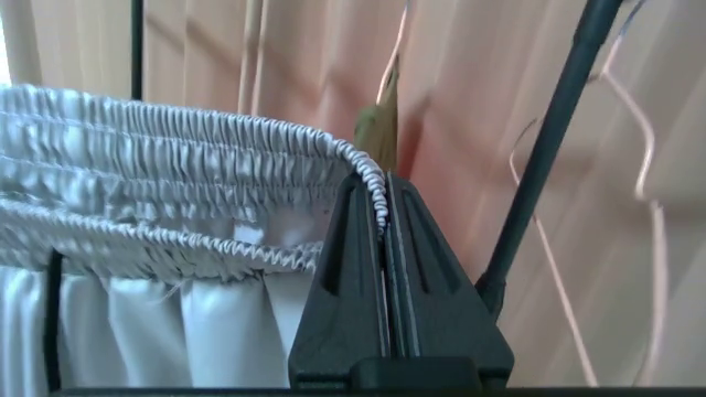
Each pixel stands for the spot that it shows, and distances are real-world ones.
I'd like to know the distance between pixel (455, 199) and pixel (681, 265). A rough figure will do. The segment joining pixel (455, 199) and pixel (681, 265) has a length of 0.29 m.
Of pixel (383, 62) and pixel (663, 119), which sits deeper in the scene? In terms of distance to the camera, between pixel (383, 62) and pixel (663, 119) the larger belongs to pixel (383, 62).
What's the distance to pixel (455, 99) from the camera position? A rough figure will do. The z-distance from the camera to pixel (455, 99) is 0.51 m.
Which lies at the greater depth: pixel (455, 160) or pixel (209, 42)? Looking at pixel (455, 160) and pixel (209, 42), the one further back is pixel (209, 42).
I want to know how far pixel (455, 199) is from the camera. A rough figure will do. The distance from the camera to pixel (455, 199) comes out to 0.55 m.
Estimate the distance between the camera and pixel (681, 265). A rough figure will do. Looking through the camera, pixel (681, 265) is about 0.45 m away.
